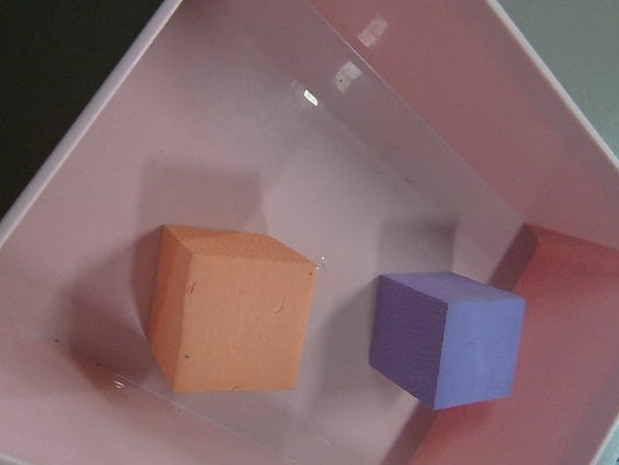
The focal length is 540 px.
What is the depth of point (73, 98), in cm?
25.3
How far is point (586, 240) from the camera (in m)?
0.359
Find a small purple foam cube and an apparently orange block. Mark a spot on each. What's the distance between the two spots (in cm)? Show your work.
Small purple foam cube: at (447, 329), depth ≈ 29.2 cm
Apparently orange block: at (234, 292), depth ≈ 23.9 cm
Offset across the image ≈ 11.3 cm
Depth offset = 29.2 - 23.9 = 5.3 cm
Distance = √(offset across the image² + depth offset²) = √(11.3² + 5.3²) = 12.5 cm
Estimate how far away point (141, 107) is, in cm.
26.7
